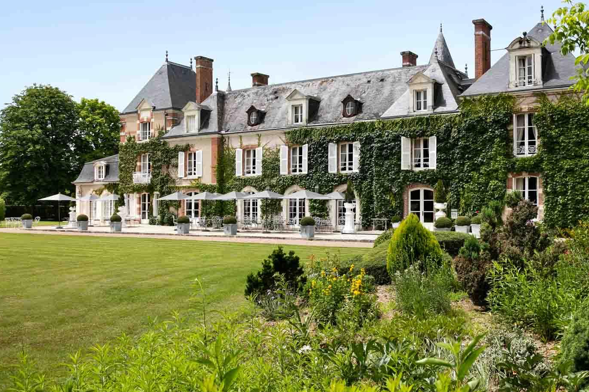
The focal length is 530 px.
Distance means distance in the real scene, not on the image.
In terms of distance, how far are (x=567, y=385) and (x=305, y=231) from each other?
67.1ft

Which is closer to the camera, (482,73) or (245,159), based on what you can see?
(482,73)

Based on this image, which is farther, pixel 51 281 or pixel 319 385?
pixel 51 281

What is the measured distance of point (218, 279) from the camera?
10425mm

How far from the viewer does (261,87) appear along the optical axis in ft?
111

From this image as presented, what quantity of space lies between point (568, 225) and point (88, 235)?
21.4 meters

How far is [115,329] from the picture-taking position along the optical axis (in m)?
6.60

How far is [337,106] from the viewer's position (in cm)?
2978

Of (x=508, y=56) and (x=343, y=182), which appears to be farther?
(x=343, y=182)

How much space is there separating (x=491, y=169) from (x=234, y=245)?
487 inches

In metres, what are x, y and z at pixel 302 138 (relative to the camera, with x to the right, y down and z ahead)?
(0.48, -3.21, 29.56)

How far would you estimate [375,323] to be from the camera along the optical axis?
5405 millimetres

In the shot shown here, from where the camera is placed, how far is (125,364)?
317cm

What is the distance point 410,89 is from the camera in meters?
26.4

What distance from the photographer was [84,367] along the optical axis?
9.02 feet

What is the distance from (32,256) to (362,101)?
63.2 ft

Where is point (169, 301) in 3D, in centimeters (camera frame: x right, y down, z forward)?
(-194, 164, 826)

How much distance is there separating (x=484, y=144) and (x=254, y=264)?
15.2 metres

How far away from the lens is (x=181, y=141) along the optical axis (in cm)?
3419

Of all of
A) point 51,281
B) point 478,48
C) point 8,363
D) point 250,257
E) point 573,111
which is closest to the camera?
point 8,363

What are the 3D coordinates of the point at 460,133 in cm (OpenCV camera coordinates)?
(773, -293, 2459)

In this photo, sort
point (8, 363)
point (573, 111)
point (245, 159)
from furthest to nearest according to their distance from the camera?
point (245, 159) → point (573, 111) → point (8, 363)

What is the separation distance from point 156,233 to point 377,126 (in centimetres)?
1233
